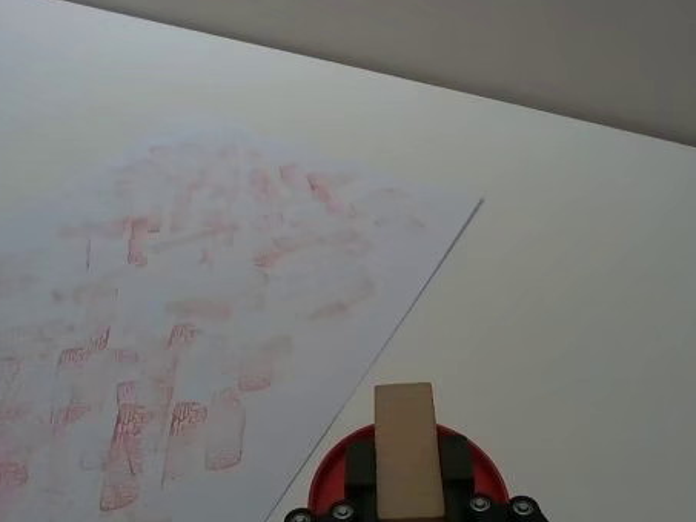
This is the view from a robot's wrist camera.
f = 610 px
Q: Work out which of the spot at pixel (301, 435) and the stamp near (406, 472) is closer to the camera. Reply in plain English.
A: It looks like the stamp near (406, 472) is nearer.
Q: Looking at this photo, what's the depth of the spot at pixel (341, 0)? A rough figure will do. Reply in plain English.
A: Close to 0.46 metres.
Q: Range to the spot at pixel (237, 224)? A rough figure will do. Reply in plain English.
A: Looks like 0.32 metres.
